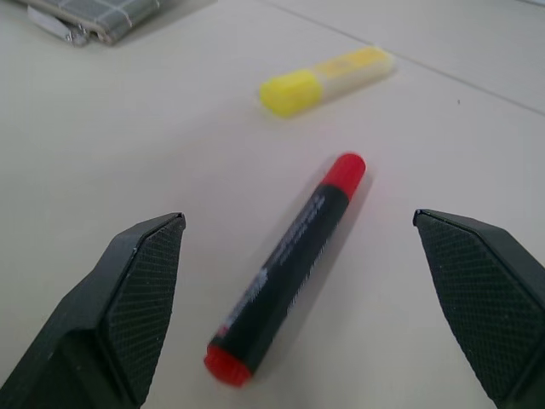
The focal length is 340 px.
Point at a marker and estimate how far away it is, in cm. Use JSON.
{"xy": [289, 268], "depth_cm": 12.8}
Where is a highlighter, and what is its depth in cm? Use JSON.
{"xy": [328, 79], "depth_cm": 22.4}
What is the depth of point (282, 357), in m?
0.124
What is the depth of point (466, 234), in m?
0.078
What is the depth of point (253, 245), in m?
0.151
